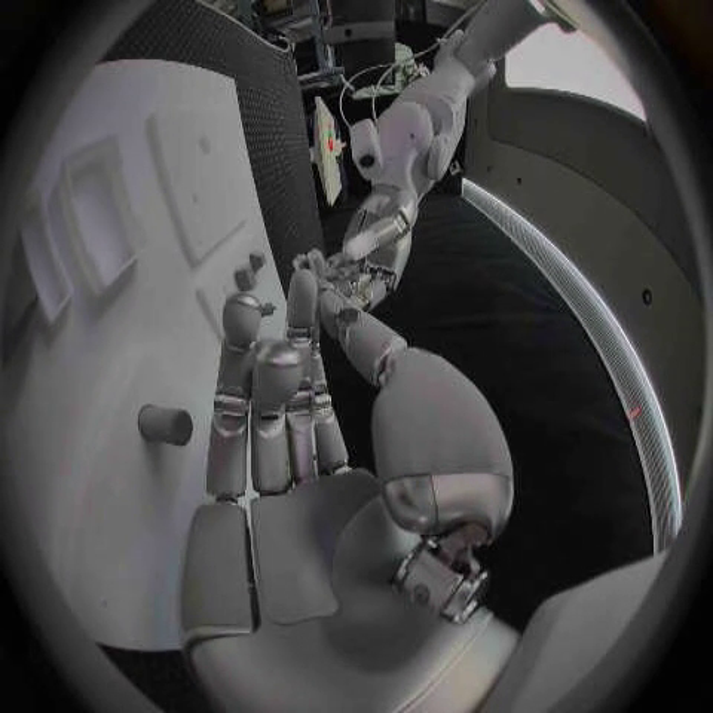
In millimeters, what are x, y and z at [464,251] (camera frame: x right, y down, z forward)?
(991, -731, 1498)

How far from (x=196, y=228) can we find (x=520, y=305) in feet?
5.334

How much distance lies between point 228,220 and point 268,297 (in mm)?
113

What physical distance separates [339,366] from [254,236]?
70.0 cm

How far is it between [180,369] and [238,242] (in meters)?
0.136

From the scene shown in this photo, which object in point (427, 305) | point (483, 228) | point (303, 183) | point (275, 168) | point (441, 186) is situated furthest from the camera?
point (441, 186)

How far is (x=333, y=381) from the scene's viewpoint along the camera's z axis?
33.61 inches

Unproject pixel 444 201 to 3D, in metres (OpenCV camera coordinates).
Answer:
(1.351, -1.791, 2.370)

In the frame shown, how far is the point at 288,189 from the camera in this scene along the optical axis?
1.167 feet

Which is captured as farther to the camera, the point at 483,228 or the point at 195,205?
the point at 483,228

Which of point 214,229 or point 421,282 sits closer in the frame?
point 214,229

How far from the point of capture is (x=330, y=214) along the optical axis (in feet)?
7.295

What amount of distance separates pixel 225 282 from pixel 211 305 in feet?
0.095

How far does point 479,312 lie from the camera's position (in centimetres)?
107.2

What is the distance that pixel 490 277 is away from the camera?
1.268 m

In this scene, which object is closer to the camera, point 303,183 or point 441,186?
point 303,183

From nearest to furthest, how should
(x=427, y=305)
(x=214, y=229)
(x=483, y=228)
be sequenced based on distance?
1. (x=214, y=229)
2. (x=427, y=305)
3. (x=483, y=228)

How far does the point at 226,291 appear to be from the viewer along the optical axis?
0.180m

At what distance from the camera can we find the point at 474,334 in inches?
38.57

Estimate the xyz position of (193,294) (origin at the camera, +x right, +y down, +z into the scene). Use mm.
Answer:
(-136, -42, 137)

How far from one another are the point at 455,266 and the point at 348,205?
5.461ft

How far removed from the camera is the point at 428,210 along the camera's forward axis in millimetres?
2138

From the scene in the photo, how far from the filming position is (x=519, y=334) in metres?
0.937
